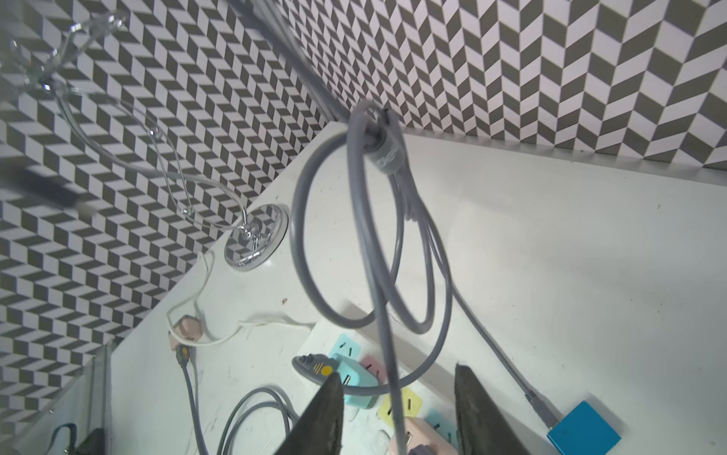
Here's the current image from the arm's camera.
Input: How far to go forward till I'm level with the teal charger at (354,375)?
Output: The teal charger at (354,375): 4.0 inches.
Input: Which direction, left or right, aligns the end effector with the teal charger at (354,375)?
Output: It's left for the teal charger at (354,375).
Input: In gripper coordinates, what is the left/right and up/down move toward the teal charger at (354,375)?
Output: Move 1.1 inches to the left and 5.2 inches down.
